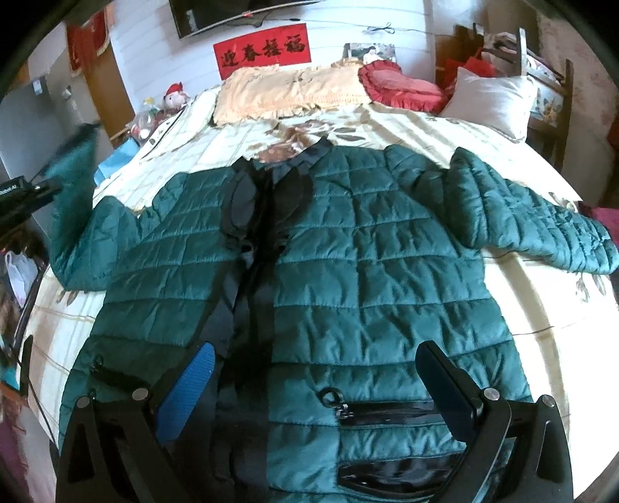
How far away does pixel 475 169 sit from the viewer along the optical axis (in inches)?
8.48

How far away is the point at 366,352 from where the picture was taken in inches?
6.08

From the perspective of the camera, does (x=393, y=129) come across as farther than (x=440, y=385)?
Yes

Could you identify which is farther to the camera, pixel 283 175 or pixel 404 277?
pixel 283 175

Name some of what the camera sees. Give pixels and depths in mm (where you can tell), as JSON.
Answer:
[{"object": "red banner", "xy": [263, 53]}, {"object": "TV", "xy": [231, 15]}, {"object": "peach pillow", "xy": [286, 92], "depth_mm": 751}, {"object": "dark green quilted jacket", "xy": [368, 252], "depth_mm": 216}, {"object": "white pillow", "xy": [491, 101]}, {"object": "red frilled cushion", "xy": [394, 85], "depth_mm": 677}]

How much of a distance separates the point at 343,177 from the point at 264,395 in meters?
0.268

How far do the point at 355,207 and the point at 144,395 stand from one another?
0.257 m

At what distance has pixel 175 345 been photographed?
17.1 cm

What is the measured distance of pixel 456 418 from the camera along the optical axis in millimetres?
62

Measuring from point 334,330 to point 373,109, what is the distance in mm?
831

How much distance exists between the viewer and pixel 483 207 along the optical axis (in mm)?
191

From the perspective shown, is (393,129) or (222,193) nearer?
(222,193)

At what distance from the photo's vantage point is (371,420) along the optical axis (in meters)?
0.126

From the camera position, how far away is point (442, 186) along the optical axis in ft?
0.725

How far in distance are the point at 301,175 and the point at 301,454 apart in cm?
30.4

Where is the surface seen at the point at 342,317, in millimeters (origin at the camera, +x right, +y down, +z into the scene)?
(23, 32, 175)

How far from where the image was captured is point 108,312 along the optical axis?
0.208 meters

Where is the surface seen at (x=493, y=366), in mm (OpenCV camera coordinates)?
(134, 68, 128)
